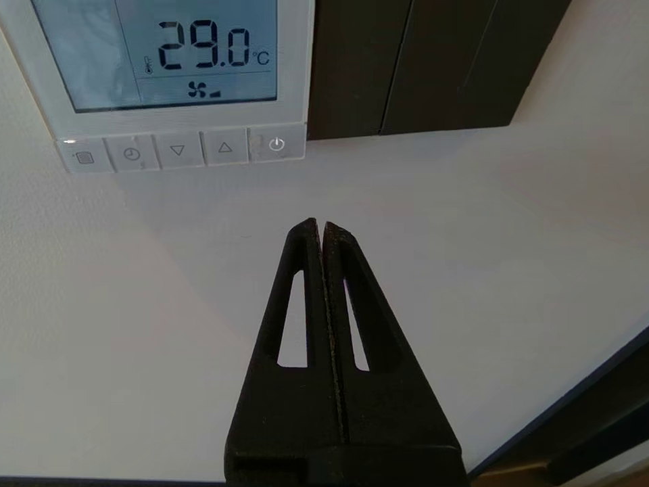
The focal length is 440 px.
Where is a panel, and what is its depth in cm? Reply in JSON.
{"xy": [295, 67], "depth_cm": 13.1}
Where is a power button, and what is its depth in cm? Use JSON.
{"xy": [276, 144], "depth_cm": 15.0}
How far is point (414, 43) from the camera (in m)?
0.14
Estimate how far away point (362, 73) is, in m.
0.14
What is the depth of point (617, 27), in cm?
15.7
